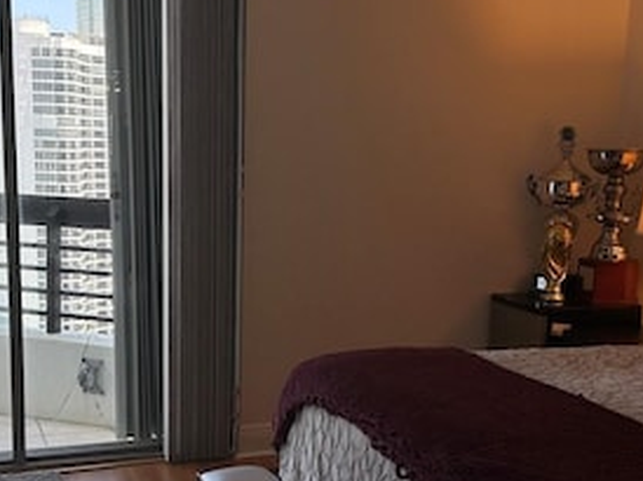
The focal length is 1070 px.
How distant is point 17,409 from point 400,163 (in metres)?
1.85

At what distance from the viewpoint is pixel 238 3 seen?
13.7 feet

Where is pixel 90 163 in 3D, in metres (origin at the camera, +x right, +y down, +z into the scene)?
(-0.91, -0.30, 4.25)

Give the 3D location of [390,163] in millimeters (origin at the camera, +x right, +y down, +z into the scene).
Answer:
(286, -315, 4474)

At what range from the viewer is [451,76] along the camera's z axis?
14.8 feet

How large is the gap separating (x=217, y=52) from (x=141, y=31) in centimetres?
32

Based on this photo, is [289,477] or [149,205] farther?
[149,205]

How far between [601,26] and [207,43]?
1766mm

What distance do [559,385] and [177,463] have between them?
2.01m

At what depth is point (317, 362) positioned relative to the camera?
114 inches

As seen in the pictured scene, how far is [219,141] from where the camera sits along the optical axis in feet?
13.8

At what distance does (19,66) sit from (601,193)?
8.06 ft

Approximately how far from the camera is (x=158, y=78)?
4.25 meters

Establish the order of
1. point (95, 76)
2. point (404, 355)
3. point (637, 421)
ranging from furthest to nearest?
point (95, 76) → point (404, 355) → point (637, 421)

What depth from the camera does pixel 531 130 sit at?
185 inches

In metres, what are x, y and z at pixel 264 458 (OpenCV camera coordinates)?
(-0.24, 0.90, 4.34)

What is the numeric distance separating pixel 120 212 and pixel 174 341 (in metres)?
0.56

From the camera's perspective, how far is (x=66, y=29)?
416 cm

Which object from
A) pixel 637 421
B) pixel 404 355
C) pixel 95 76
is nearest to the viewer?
pixel 637 421

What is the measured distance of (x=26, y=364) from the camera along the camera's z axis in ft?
14.0

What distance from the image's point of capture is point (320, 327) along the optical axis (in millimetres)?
4446

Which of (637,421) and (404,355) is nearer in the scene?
(637,421)
